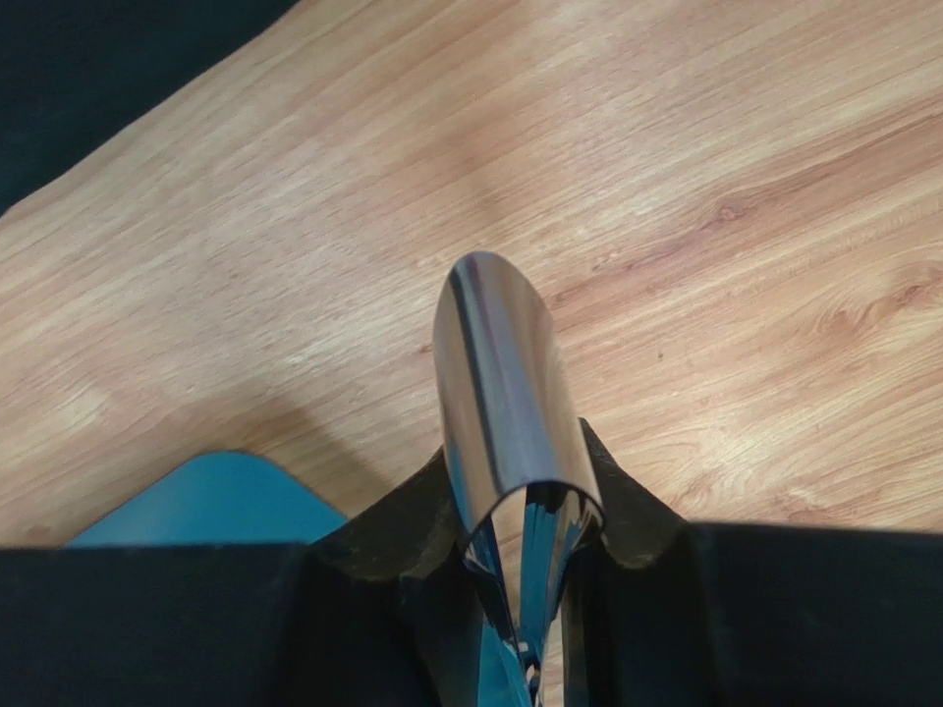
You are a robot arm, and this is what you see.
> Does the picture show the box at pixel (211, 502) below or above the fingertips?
below
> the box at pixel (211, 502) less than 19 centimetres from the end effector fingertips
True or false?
true
